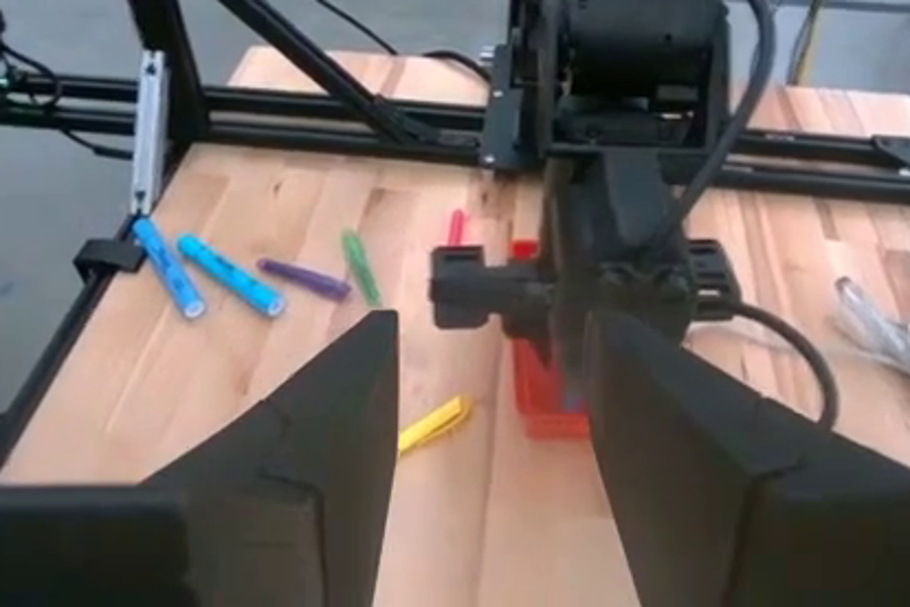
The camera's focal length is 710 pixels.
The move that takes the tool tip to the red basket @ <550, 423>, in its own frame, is 73 millimeters right, 249 millimeters down and 312 millimeters forward.
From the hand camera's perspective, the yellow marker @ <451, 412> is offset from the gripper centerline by 255 millimeters down.
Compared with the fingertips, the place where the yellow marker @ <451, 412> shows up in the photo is lower.
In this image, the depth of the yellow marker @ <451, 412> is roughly 510 millimeters.
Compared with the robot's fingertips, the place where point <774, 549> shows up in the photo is lower.
